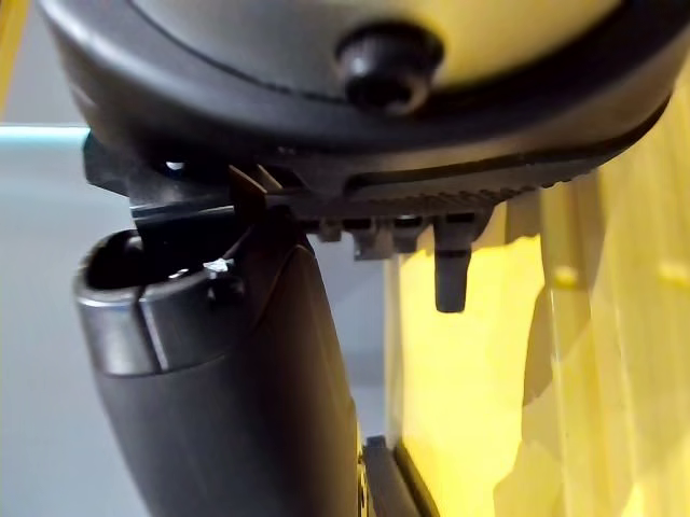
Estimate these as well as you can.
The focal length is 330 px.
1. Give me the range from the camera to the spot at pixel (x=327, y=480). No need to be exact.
7 cm.
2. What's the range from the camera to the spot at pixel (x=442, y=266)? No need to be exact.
14 cm.
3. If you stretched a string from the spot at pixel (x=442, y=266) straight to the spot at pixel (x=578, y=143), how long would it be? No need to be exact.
7 cm.
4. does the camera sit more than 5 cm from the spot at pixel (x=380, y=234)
Yes.
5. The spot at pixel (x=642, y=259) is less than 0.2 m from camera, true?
Yes.
